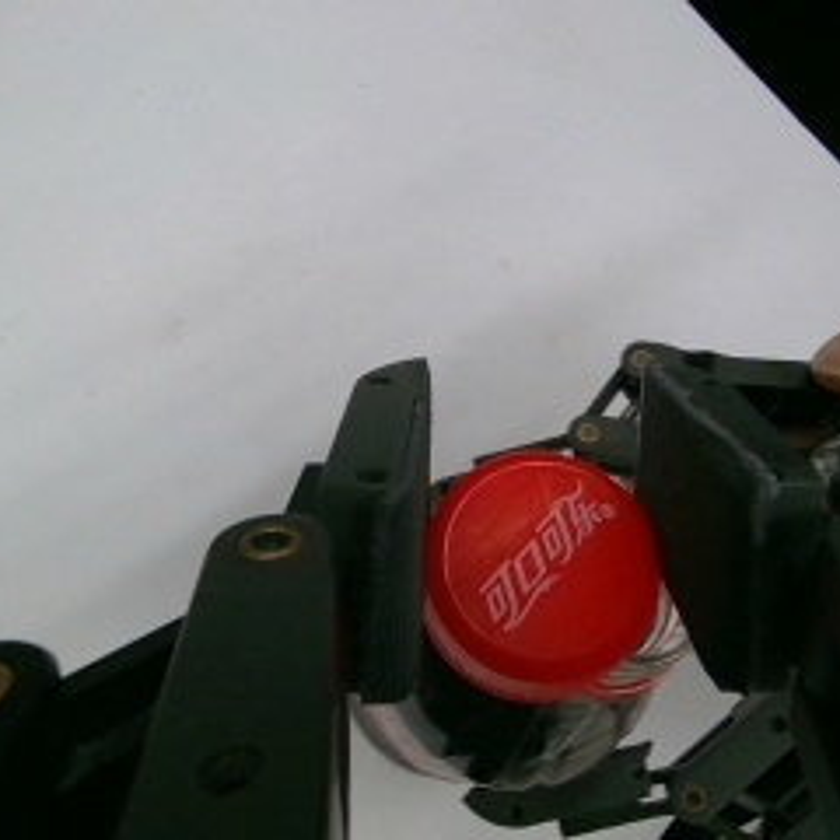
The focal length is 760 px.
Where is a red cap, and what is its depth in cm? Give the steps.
Pixel: (537, 572)
Edge pixels: (551, 453), (551, 705)
Span in the image = 705 − 453 = 252 px
Real span ≈ 3.2 cm
Depth = focal length × real span ÷ span in the image = 760 × 3.2 ÷ 252 = 9.7 cm
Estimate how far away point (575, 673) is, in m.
0.095
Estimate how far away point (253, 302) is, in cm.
32.1
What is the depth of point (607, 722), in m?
0.159
